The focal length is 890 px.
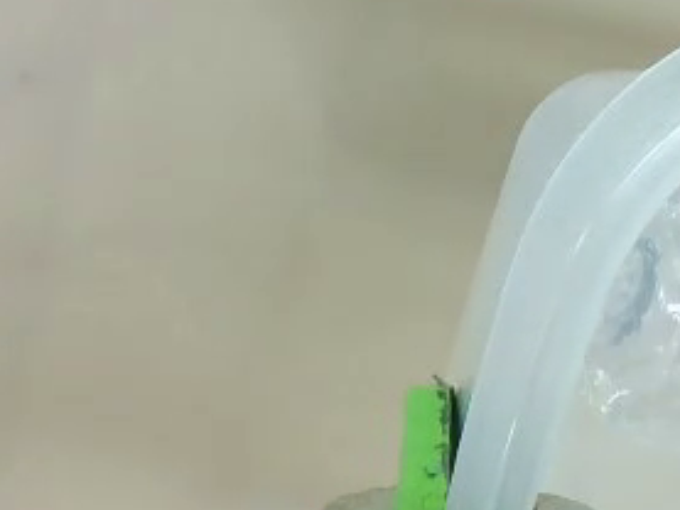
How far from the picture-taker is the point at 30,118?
1.088 ft

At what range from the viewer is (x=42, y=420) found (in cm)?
36.3

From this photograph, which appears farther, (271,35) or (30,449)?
(30,449)

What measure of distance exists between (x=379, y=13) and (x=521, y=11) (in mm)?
55

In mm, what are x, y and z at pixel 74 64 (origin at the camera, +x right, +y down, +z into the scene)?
(-102, -72, 327)

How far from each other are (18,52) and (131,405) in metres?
0.150

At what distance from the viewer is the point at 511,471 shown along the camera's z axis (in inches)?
4.15

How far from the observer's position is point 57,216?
34.2 centimetres

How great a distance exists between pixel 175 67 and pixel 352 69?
0.220 feet

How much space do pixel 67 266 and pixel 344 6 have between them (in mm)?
149

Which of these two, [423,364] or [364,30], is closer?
[364,30]

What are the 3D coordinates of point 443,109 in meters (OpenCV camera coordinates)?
(0.039, -0.056, 0.336)

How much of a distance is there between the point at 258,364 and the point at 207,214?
65 millimetres

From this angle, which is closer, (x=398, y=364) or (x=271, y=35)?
(x=271, y=35)

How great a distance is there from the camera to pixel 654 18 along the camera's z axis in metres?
0.329

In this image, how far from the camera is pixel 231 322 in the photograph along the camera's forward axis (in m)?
0.355

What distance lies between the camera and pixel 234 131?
336mm

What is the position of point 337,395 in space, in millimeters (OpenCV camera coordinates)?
(-1, 58, 365)

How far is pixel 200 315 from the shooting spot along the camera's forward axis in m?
0.354

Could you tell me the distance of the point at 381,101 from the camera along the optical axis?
0.334 metres

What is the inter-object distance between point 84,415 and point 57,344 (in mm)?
33
